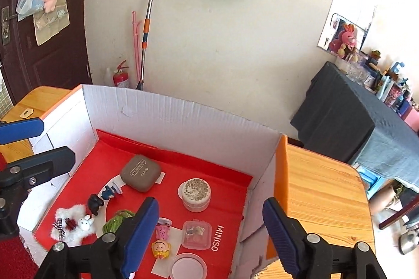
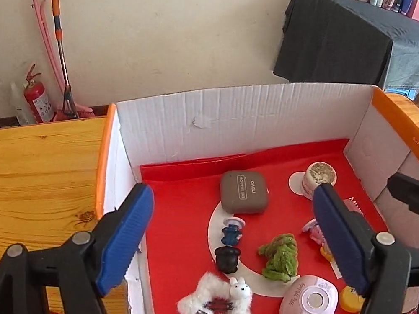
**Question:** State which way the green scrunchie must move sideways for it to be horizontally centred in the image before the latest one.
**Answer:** Right

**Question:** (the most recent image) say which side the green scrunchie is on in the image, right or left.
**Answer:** Right

